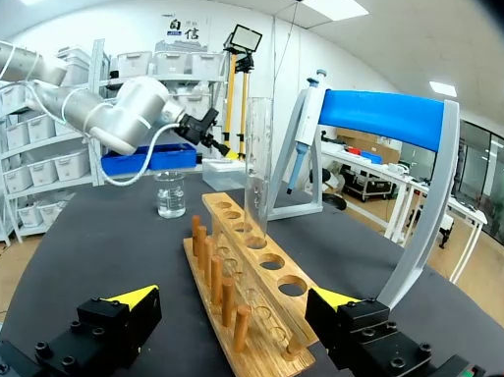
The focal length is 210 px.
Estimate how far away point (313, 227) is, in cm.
40.0
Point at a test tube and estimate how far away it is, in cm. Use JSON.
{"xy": [260, 107], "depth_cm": 13.2}
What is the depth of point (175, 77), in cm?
139.2
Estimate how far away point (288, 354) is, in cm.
14.2
